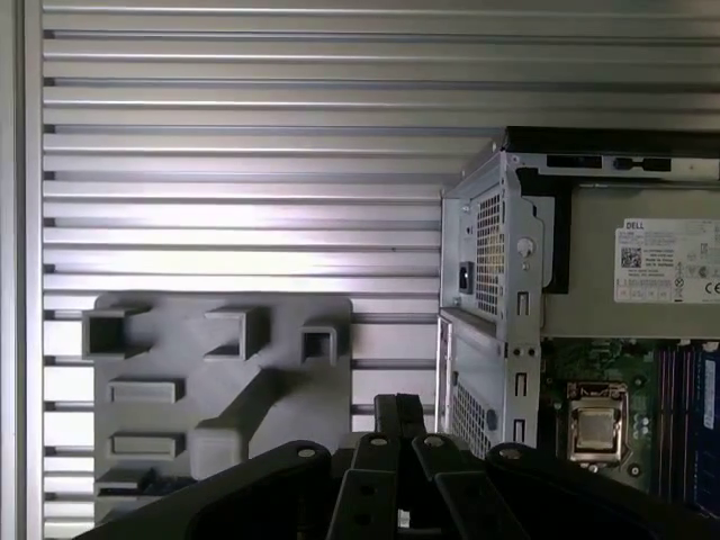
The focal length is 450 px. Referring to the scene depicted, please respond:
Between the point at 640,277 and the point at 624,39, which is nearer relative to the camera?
the point at 640,277

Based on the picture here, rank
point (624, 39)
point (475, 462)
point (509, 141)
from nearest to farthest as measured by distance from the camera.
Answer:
1. point (475, 462)
2. point (509, 141)
3. point (624, 39)

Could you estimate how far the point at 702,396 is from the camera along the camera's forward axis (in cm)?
35.4

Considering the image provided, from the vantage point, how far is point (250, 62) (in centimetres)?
37.2

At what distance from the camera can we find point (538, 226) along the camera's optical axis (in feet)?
0.679

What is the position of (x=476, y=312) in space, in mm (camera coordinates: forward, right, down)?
(313, 81, 26)

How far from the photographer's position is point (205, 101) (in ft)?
1.226

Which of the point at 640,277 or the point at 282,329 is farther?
the point at 282,329

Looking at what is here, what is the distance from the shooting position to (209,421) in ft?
0.810

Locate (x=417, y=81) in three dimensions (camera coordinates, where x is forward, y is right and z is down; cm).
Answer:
(37.1, 4.8, -16.2)

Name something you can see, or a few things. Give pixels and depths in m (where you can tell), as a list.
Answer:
- socket (593, 422): 0.365 m
- blue ram (705, 422)

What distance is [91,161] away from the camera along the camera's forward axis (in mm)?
377

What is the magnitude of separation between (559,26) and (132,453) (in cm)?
50.4

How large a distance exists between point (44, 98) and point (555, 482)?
462mm

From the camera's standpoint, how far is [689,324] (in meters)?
0.224

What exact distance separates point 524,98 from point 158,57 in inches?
12.25

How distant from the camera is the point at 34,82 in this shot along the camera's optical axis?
0.374 m

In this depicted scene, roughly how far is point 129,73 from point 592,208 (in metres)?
0.373
